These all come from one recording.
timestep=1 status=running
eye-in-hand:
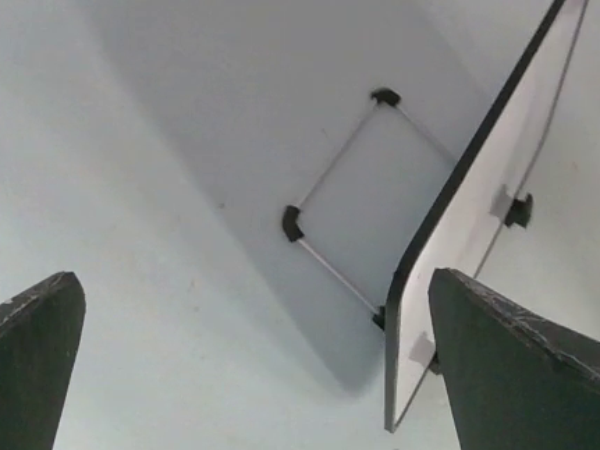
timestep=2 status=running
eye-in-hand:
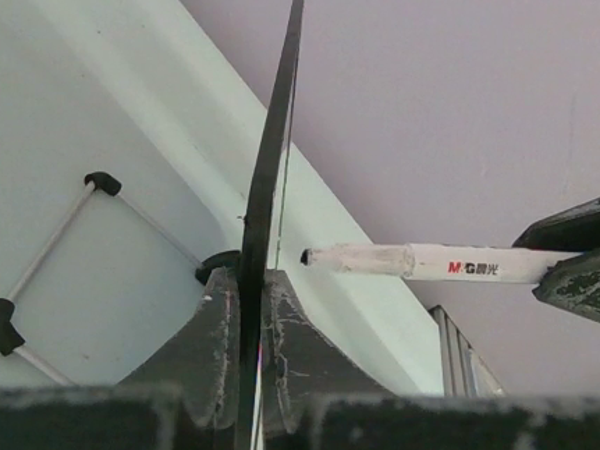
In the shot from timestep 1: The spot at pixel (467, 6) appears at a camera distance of 22.1 in.
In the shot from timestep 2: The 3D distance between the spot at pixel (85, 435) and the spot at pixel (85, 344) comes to 11.5 in.
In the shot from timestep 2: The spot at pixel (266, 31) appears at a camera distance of 30.3 in.
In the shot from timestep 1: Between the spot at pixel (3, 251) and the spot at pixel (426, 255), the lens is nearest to the spot at pixel (426, 255).
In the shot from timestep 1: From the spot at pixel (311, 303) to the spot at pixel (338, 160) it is 4.4 in.
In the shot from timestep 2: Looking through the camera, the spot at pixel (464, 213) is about 32.2 in away.
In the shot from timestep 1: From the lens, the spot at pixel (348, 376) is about 16.9 in away.
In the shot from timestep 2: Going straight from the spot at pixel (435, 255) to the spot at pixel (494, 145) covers 25.8 in.
